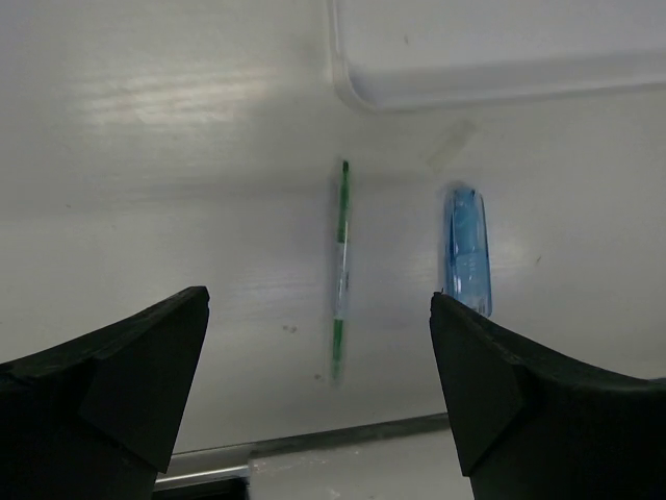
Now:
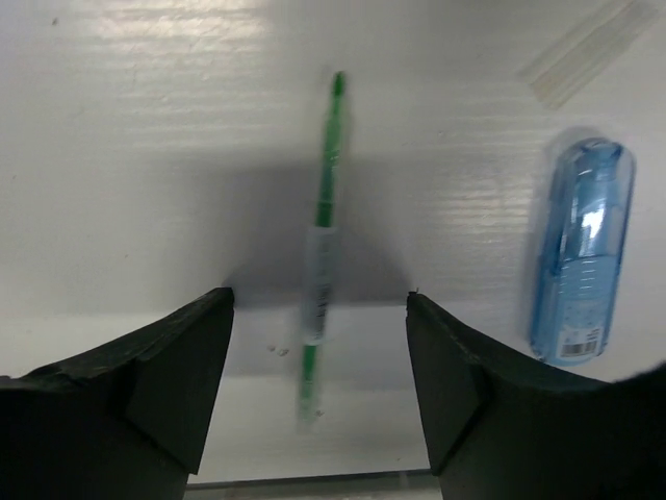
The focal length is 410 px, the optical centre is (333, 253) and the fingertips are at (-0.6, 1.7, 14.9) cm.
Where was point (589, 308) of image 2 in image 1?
[476, 284]
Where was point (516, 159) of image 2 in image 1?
[423, 198]
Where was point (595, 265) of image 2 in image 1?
[474, 257]
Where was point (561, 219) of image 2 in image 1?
[450, 231]
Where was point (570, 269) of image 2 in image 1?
[461, 259]
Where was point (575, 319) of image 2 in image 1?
[469, 291]
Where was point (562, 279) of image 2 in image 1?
[457, 266]
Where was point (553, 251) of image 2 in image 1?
[451, 250]
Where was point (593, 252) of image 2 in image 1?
[472, 249]
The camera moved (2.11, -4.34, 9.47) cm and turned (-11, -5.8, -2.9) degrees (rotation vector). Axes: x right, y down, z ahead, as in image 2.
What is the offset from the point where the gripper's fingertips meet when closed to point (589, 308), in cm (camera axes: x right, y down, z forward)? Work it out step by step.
Match in image 1: (476, 284)
Lens distortion: small
Corrected for the turn = (476, 284) rotated by (11, 5.8, 2.9) degrees = (525, 213)
Shift in y = 213 - 308 = -95 px
Pixels from centre = 213 - 253 = -40 px
Depth = (focal length * move down - pixels from centre * move ahead) / shift = (410 * (-4.34) - (-40) * 9.47) / (-95) = (-1779.4 - (-378.8)) / (-95) = -1400.6 / (-95) = 14.7 cm
Right of the camera = (x - centre x) * depth / focal length = (589 - 333) * 14.7 / 410 = 9.2 cm
Down from the camera = (y - centre y) * depth / focal length = (308 - 253) * 14.7 / 410 = 2.0 cm
Offset = (right, down, depth) - fingertips = (9.2, 2.0, 14.7) - (-0.6, 1.7, 14.9) = (9.8, 0.3, -0.2) cm
Between the fingers? no
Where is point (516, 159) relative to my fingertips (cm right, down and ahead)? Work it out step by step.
Match in image 1: (423, 198)
Lens distortion: small
Corrected for the turn = (423, 198) rotated by (11, 5.8, 2.9) degrees = (478, 118)
Shift in y = 118 - 159 = -41 px
Pixels from centre = 118 - 253 = -135 px
Depth = (focal length * move down - pixels from centre * move ahead) / shift = (410 * (-4.34) - (-135) * 9.47) / (-41) = (-1779.4 - (-1278.45)) / (-41) = -500.95 / (-41) = 12.2 cm
Right of the camera = (x - centre x) * depth / focal length = (516 - 333) * 12.2 / 410 = 5.4 cm
Down from the camera = (y - centre y) * depth / focal length = (159 - 253) * 12.2 / 410 = -2.8 cm
Offset = (right, down, depth) - fingertips = (5.4, -2.8, 12.2) - (-0.6, 1.7, 14.9) = (6.0, -4.5, -2.7) cm
Between the fingers? no
